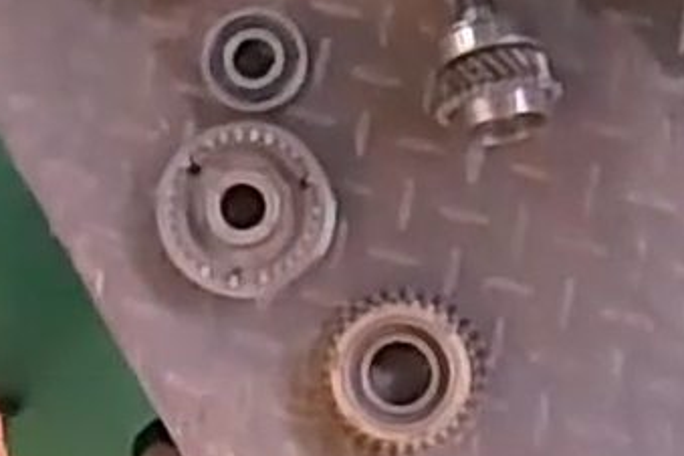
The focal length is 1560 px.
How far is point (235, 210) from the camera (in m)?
0.737
